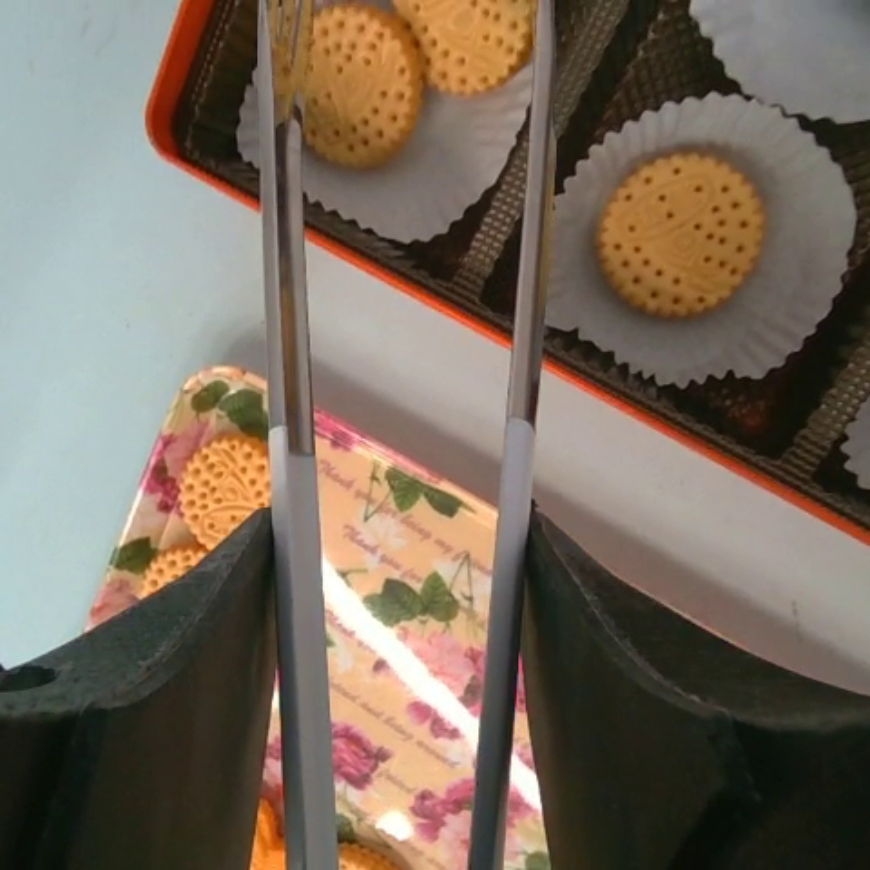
1. To line up with the golden cookie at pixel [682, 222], should the gripper sidestep left or right?
(1) right
(2) left
1
2. Is advancing the gripper 18 cm enough to take its fingertips past the golden cookie?
(1) No
(2) Yes
2
